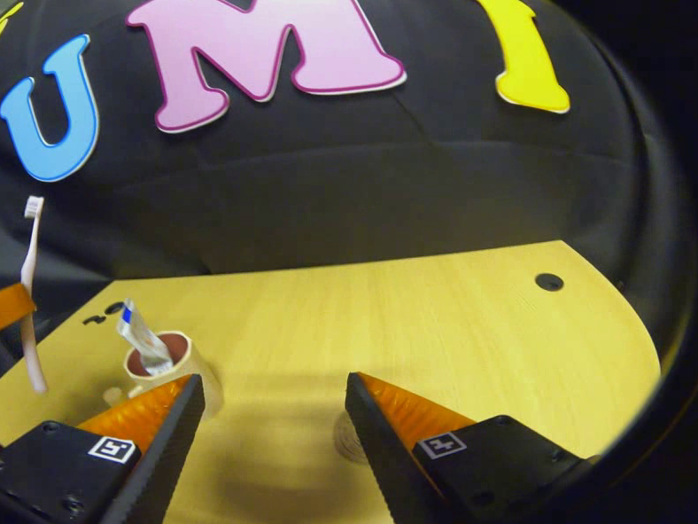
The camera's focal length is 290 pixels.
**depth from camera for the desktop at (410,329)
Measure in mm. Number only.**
375

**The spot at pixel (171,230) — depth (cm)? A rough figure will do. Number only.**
45

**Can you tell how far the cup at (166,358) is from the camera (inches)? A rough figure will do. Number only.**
8

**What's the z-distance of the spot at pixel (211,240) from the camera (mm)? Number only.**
475

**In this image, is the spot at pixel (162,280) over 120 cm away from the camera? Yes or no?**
no

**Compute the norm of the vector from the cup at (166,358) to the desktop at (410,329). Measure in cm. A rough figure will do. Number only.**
30

